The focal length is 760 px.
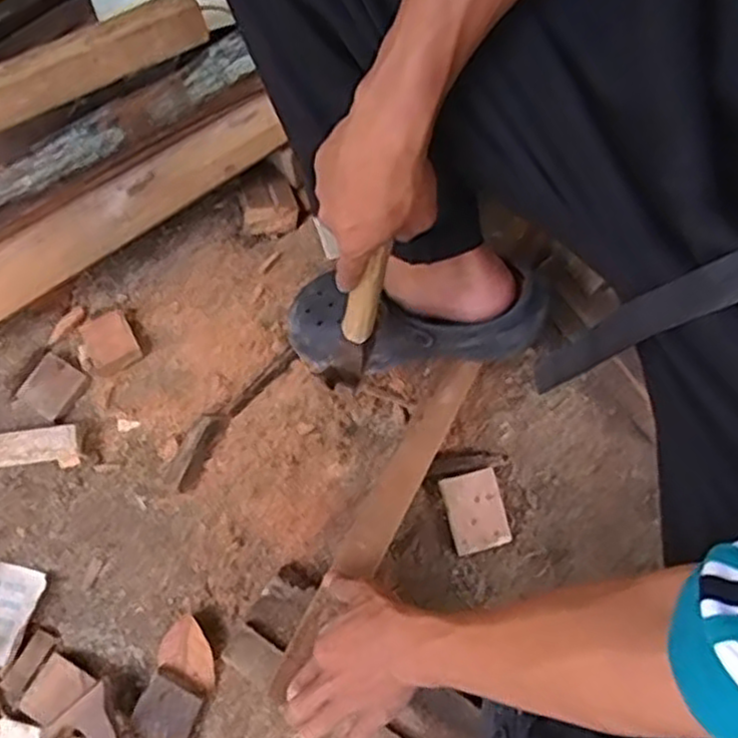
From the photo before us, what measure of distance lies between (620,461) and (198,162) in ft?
1.832

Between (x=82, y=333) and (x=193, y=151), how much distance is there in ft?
0.760

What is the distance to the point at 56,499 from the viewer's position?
79.1 cm

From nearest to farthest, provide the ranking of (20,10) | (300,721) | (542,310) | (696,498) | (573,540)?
1. (696,498)
2. (300,721)
3. (542,310)
4. (573,540)
5. (20,10)

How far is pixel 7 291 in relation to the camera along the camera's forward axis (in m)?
0.794

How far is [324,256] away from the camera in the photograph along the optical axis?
2.850 feet

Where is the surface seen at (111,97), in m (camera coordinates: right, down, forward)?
(-0.274, -0.288, 0.817)

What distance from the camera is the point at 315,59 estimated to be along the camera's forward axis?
0.548 meters

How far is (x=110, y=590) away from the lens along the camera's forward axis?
76.8 cm

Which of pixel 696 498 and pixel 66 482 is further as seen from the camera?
pixel 66 482

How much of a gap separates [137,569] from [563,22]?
0.626 m

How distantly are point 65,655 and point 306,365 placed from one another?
0.388 m

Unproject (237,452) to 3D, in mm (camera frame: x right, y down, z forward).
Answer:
(-141, 89, 803)

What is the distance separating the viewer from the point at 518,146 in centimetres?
48.2

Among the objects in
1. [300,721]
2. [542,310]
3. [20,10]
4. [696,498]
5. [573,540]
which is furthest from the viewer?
[20,10]

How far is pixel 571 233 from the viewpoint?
0.489 m

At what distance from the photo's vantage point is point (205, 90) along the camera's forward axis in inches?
32.64

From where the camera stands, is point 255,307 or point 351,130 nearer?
point 351,130

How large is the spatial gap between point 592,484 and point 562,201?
0.412 metres

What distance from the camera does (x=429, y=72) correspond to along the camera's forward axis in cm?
43.9

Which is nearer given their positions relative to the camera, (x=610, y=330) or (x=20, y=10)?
(x=610, y=330)

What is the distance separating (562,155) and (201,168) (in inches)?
19.01

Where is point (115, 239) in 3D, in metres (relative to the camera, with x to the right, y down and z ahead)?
(-0.270, -0.138, 0.812)
